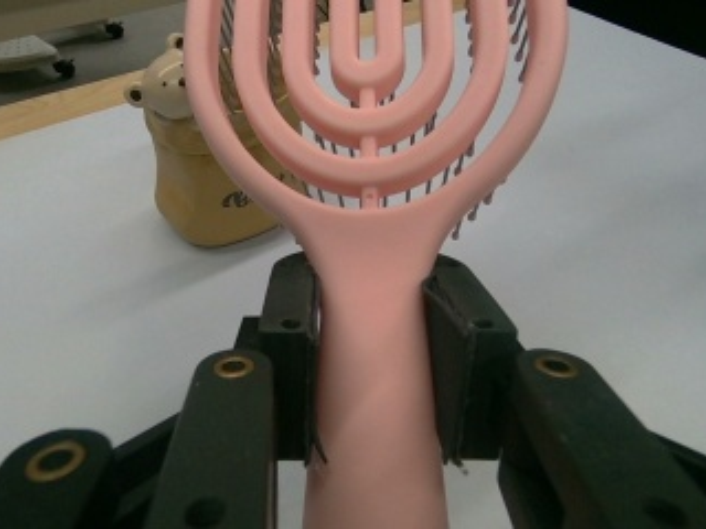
Q: What is the depth separation between the brush seen at [376, 331] and the point at [691, 234], the farther of the two? Answer in a sentence.
A: The extra depth of the point at [691, 234] over the brush seen at [376, 331] is 20.4 centimeters.
Q: What is the depth separation between the point at [607, 150] and the point at [137, 45], the farther of the two? Answer in a sentence.
A: The extra depth of the point at [137, 45] over the point at [607, 150] is 146.1 centimeters.
Q: What is the depth separation between the point at [422, 261] and the point at [636, 124], the farther of the two? Answer in a sentence.
A: The extra depth of the point at [636, 124] over the point at [422, 261] is 27.9 centimeters.
Q: What is the depth separation between the pouch seen at [204, 166] and the point at [146, 184], the farther of the two? Answer in a sentence.
A: The extra depth of the point at [146, 184] over the pouch seen at [204, 166] is 7.6 centimeters.
Q: Is the point at [148, 164] in excess of 70 centimeters from the lens?
A: no
